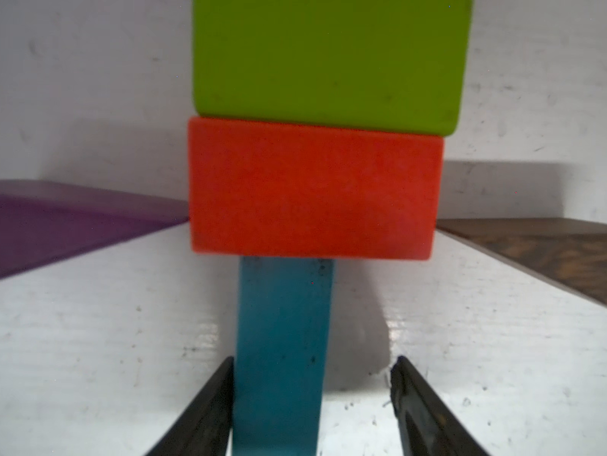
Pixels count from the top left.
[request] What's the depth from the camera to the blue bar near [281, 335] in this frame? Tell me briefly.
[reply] Depth: 0.081 m.
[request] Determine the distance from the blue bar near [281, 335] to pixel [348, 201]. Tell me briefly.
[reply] About 0.046 m, straight-line.
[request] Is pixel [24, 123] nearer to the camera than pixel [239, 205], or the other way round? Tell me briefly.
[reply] Pixel [239, 205].
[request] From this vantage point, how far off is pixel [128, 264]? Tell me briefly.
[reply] Maybe 0.091 m.
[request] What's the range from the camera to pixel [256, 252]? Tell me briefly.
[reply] Maybe 0.062 m.
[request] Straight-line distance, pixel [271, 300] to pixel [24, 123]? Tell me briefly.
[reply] approx 0.091 m
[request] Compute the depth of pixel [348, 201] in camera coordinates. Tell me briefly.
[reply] Somewhere near 0.060 m.
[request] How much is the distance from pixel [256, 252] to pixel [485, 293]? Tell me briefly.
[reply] roughly 0.092 m
